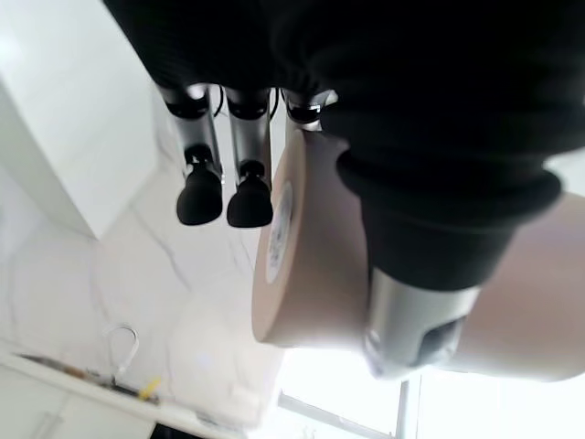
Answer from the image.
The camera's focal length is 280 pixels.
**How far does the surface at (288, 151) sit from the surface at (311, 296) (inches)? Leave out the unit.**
2.6

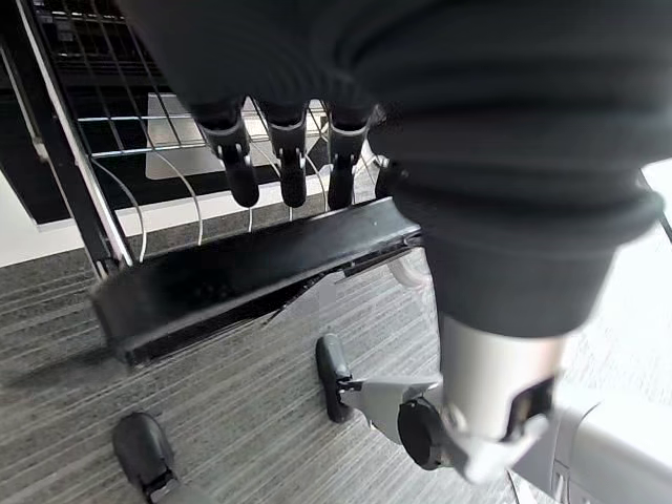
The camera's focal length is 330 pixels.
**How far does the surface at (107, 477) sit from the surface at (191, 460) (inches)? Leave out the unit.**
4.8

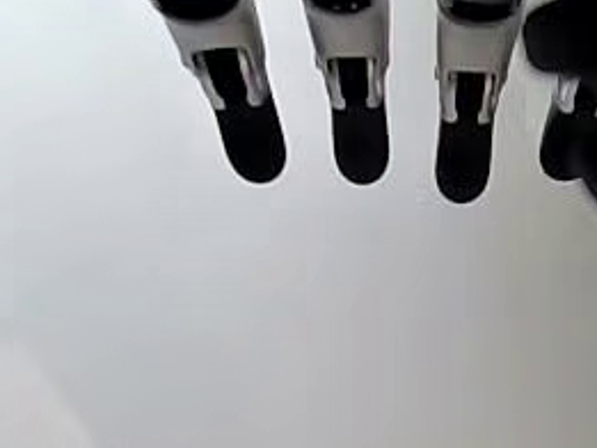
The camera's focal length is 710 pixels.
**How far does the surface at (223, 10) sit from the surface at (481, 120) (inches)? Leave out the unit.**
2.3

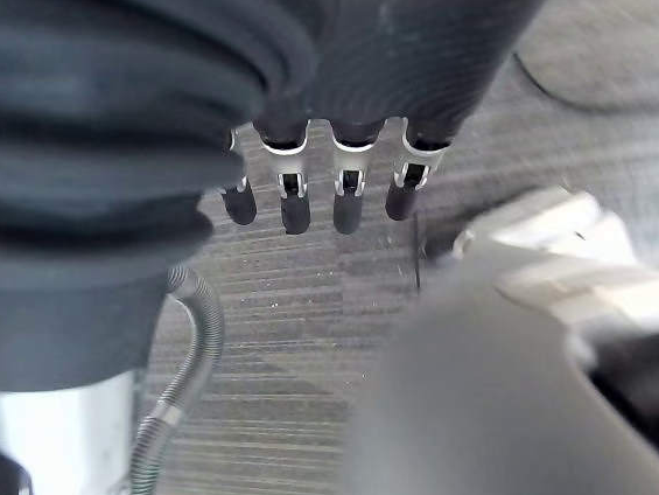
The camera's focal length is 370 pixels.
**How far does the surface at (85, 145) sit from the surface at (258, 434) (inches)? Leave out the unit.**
31.3

